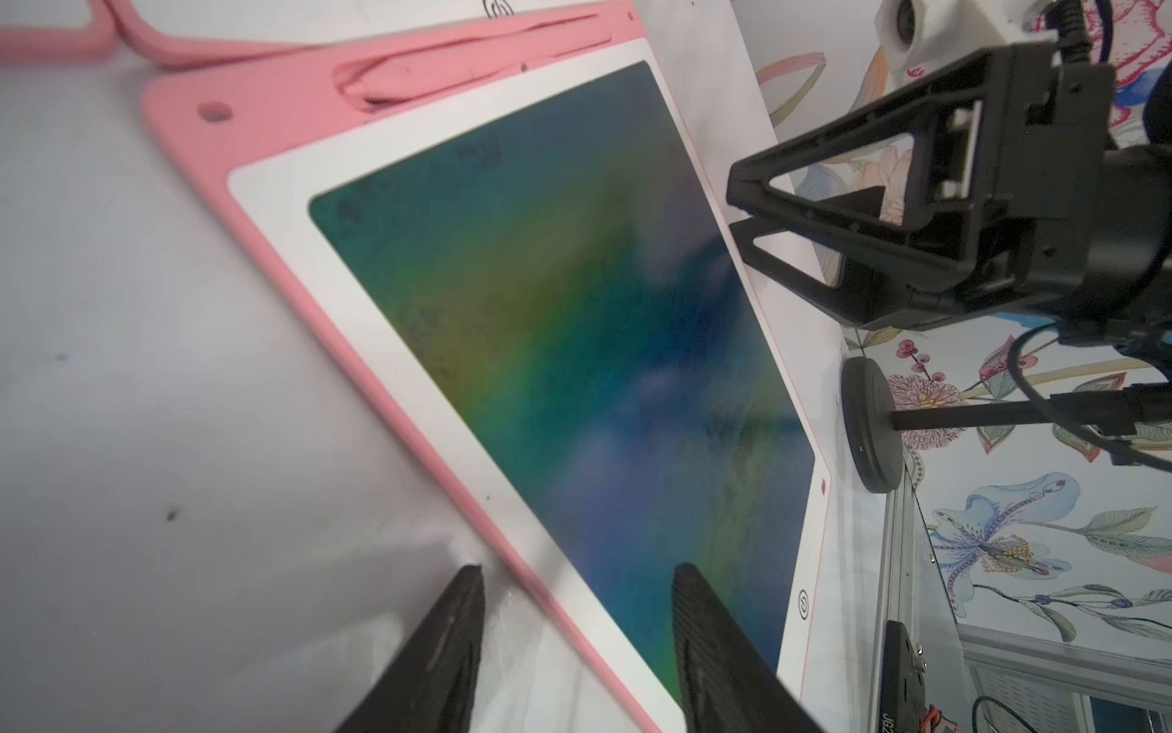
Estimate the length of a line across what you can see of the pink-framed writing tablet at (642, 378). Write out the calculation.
Actual size ≈ 29.7 cm
Opposite edges: (369, 41), (813, 590)
Apparent size = √((813 - 369)² + (590 - 41)²) = 706 px
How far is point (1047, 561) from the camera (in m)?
0.450
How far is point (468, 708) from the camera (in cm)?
8.3
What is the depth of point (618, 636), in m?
0.124
